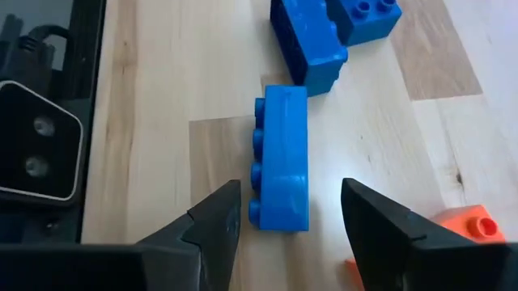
Suppose a fan blew on the orange block at column 468, row 221 from the side that faces away from the centre of the picture. Which way would it get pushed, left or right? Answer: left
After a top-bottom mirror of this image, would the blue brick at column 366, row 18 sit in the left or right half? Answer: right
Swinging the camera to the right, is the orange block at column 468, row 221 lost from view later or earlier than the middle of the current shot? Answer: later
When adding a border on one side to centre the blue brick at column 366, row 18, which side gets the border, left or right? Answer: right
If the photo were flipped upside down, which of the blue brick at column 366, row 18 or the blue block at column 279, row 210 would end up nearer the bottom edge? Answer: the blue brick
